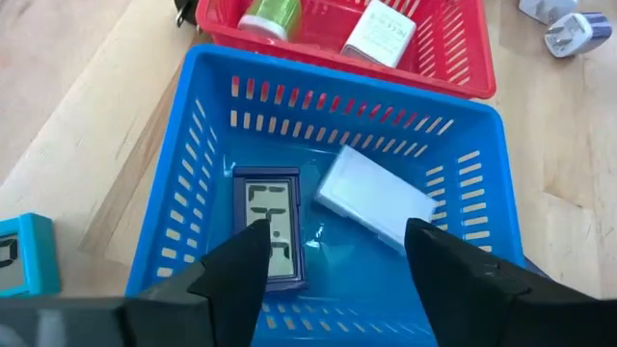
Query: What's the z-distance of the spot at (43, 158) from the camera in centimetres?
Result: Approximately 15.3 cm.
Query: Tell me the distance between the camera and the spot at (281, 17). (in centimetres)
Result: That's 17.4 cm.
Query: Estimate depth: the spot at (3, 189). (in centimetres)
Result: Estimated at 14.4 cm.
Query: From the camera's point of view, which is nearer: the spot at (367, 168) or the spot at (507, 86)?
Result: That would be the spot at (367, 168).
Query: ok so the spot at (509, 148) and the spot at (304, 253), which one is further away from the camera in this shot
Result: I think the spot at (509, 148).
